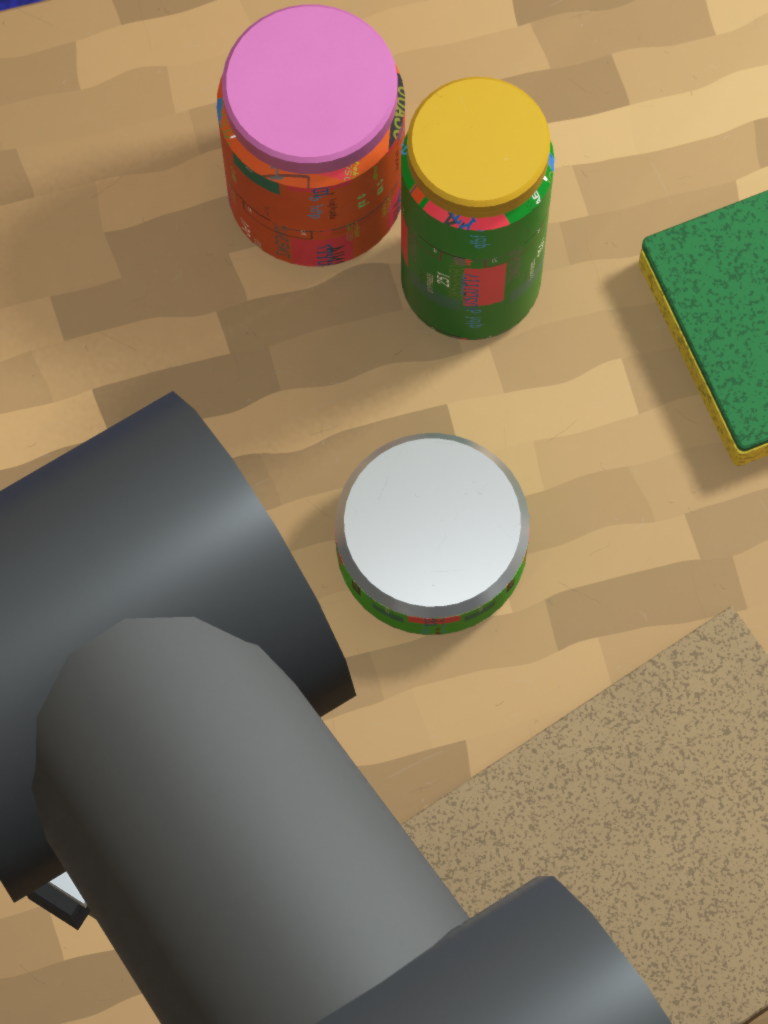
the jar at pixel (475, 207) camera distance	1.24 meters
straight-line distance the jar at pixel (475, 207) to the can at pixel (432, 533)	0.15 meters
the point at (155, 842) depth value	0.73 meters
